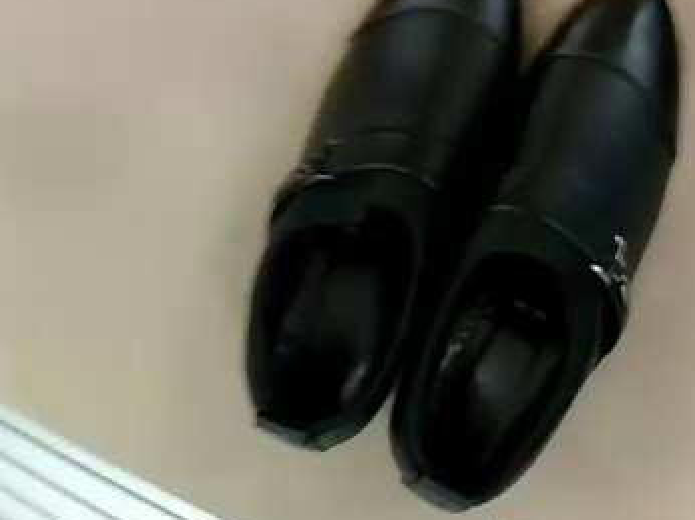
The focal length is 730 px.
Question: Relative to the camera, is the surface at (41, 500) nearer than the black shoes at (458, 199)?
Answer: No

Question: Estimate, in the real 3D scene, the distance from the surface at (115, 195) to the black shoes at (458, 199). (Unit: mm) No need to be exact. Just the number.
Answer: 207

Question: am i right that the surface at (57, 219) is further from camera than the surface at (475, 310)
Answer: Yes

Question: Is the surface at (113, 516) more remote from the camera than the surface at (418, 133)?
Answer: Yes

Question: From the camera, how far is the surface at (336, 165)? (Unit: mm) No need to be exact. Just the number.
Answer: 298

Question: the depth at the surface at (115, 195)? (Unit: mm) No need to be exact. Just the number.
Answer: 401

